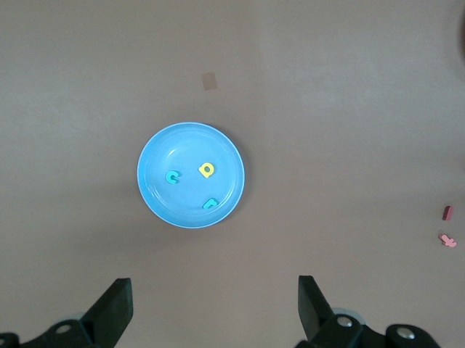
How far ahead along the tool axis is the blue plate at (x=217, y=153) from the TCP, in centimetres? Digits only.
36.8
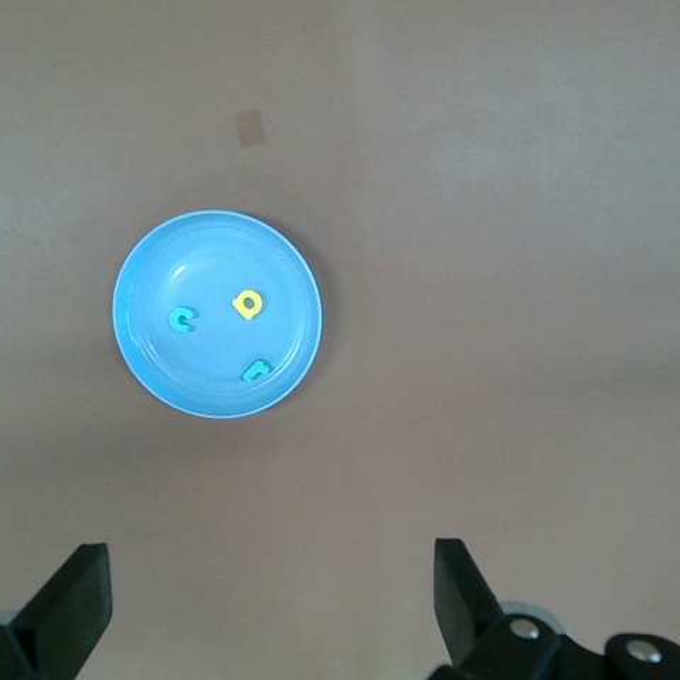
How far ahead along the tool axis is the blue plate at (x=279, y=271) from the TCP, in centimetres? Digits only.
36.8
